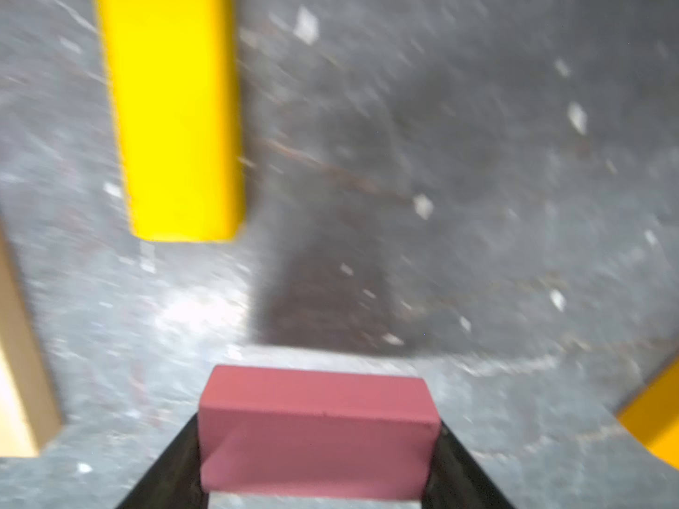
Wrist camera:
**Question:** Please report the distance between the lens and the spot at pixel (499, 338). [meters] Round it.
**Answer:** Estimated at 0.12 m.

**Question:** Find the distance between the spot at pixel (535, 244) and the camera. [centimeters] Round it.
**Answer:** That's 11 cm.

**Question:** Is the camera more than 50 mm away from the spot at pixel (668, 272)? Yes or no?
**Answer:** yes

